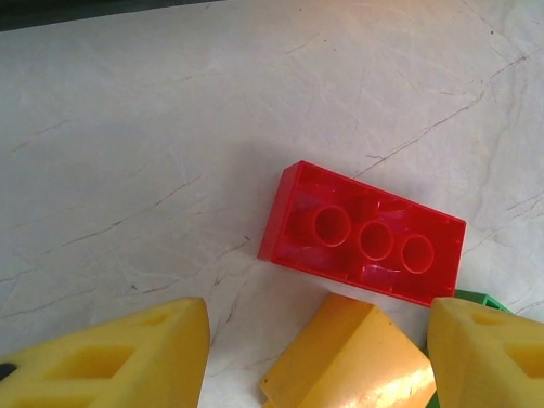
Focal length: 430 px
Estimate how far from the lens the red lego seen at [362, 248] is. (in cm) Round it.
~13 centimeters
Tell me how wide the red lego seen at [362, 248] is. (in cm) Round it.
~3 centimeters
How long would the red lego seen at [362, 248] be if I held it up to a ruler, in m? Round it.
~0.07 meters
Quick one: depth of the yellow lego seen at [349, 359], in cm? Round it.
~12 centimeters
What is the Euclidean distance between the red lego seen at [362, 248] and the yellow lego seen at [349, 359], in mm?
~33 millimeters
